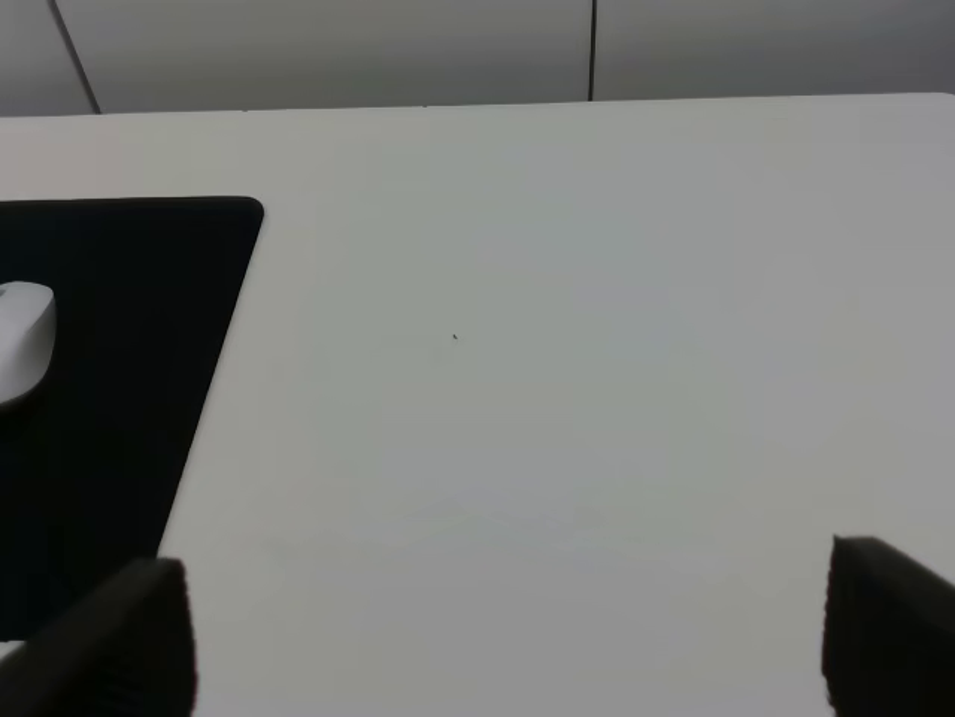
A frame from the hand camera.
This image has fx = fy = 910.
Is the mouse positioned less than 80 cm from the arm's fingertips? (Y/N) Y.
